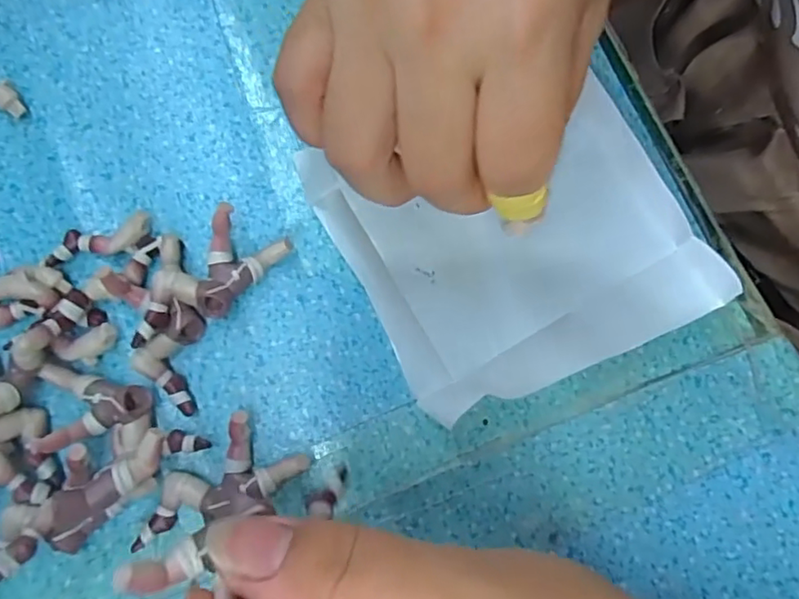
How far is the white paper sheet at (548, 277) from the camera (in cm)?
20.9
